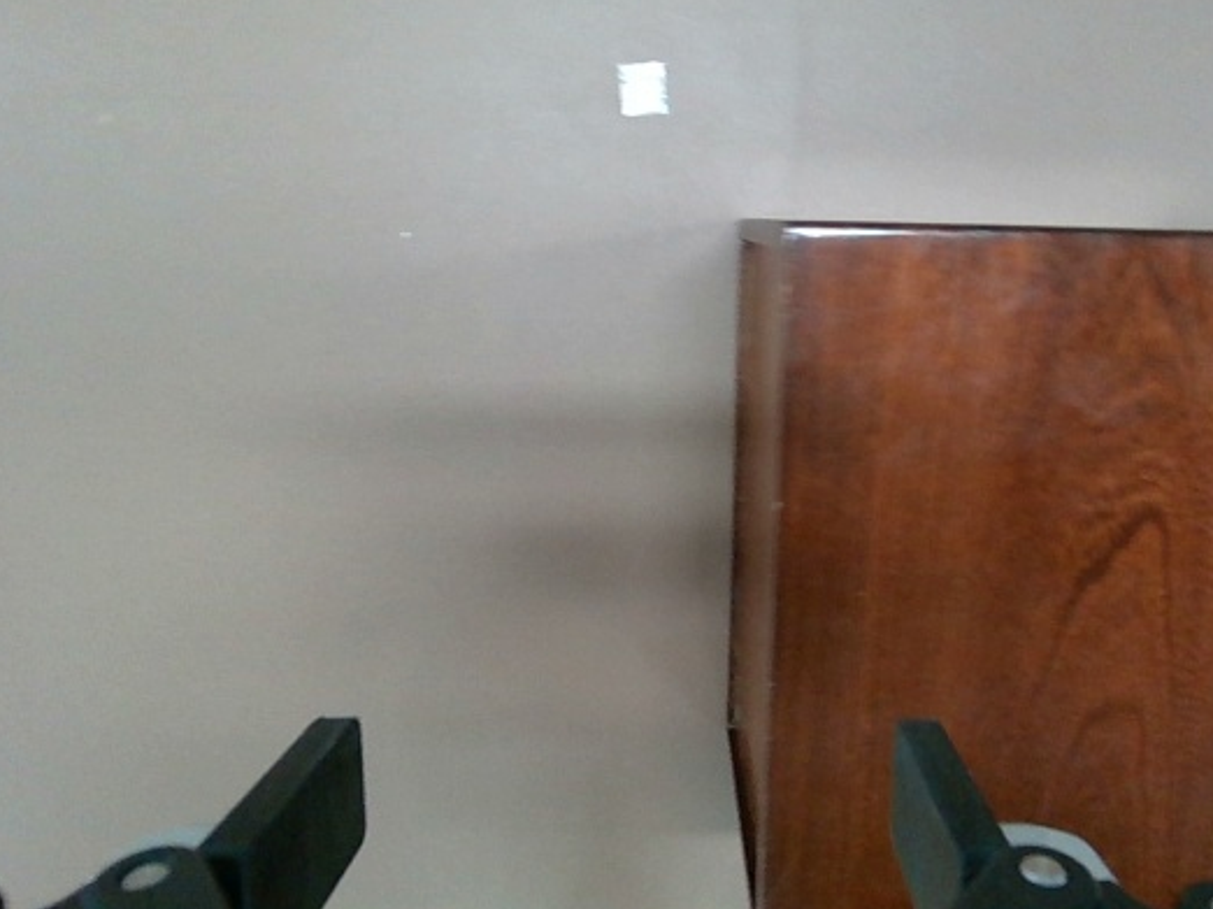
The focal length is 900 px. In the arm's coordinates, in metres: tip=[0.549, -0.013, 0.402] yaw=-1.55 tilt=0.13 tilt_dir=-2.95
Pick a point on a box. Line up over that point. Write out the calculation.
Box: pixel (1077, 533)
Spot straight below the gripper: (653, 359)
Error right in the image ≈ 0.175 m
Error up in the image ≈ -0.042 m
Image right, in the arm's axes = (cos(yaw), sin(yaw)) = (cos(-1.55), sin(-1.55)) = (0.021, -1.000)
Image up, in the arm's axes = (-sin(yaw), cos(yaw)) = (1.000, 0.021)
Move = error right × image right + error up × image up = 0.175 × (0.021, -1.000) + (-0.042) × (1.000, 0.021) = (-0.038, -0.176) m
New position = tip + move = (0.549, -0.013) + (-0.038, -0.176) = (0.511, -0.189) m
Length of the move = √((-0.038)² + (-0.176)²) = 0.180 m
Lined up already (within 0.02 m)? 0.180 ≥ 0.02, so no
